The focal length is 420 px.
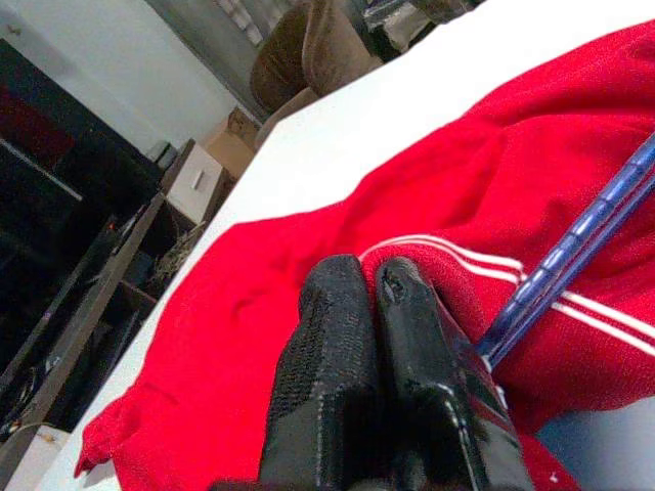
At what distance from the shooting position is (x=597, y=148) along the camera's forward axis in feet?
0.606

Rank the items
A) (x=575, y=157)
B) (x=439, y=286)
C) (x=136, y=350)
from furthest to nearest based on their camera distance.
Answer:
(x=136, y=350) → (x=575, y=157) → (x=439, y=286)

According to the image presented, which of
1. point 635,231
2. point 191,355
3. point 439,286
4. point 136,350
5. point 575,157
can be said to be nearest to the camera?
point 439,286

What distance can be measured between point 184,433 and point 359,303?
1.051ft

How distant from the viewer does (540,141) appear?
0.205 metres

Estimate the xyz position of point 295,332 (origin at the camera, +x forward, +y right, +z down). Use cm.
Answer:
(6.9, -0.6, 1.5)

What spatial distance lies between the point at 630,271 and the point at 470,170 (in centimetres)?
11.5

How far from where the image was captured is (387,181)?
0.307 metres

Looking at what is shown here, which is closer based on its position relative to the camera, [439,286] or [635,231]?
[439,286]

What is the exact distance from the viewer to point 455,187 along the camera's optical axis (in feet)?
0.801

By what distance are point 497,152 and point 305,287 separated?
18.9cm

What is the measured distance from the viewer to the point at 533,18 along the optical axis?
0.390 meters

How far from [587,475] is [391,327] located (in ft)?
0.472

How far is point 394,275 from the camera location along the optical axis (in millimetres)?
78

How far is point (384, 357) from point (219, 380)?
1.054 feet

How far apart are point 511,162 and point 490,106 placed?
0.075m

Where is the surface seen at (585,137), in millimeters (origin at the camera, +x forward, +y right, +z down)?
(190, 117, -49)

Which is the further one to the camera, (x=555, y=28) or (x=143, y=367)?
(x=143, y=367)

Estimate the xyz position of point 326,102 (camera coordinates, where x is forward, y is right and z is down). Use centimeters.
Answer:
(69.1, -0.5, -23.5)

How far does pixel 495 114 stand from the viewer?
0.842ft

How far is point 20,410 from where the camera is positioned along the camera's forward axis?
3.612 feet

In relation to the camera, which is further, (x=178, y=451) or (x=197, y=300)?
(x=197, y=300)

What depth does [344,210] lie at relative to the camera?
32.2cm
